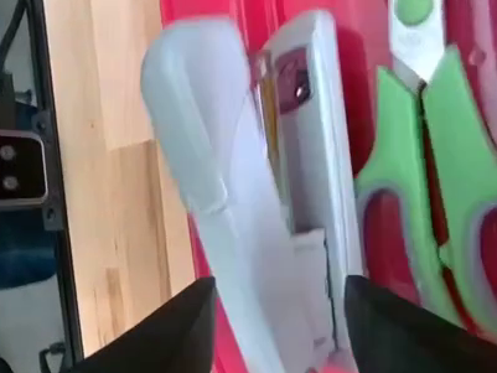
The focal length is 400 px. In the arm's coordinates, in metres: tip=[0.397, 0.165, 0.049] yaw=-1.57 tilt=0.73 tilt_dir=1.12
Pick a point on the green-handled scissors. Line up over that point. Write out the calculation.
Green-handled scissors: pixel (482, 186)
Where the gripper would land: (329, 277)
Error right in the image ≈ 0.040 m
Error up in the image ≈ 0.030 m
Image right, in the arm's axes = (cos(yaw), sin(yaw)) = (cos(-1.57), sin(-1.57)) = (0.001, -1.000)
Image up, in the arm's axes = (-sin(yaw), cos(yaw)) = (1.000, 0.001)
Move = error right × image right + error up × image up = 0.040 × (0.001, -1.000) + 0.030 × (1.000, 0.001) = (0.030, -0.040) m
Goal = tip + move = (0.397, 0.165) + (0.030, -0.040) = (0.427, 0.125) m
Length of the move = √(0.030² + (-0.040)²) = 0.050 m
Lined up to begin with (within 0.02 m)? 0.050 ≥ 0.02, so no
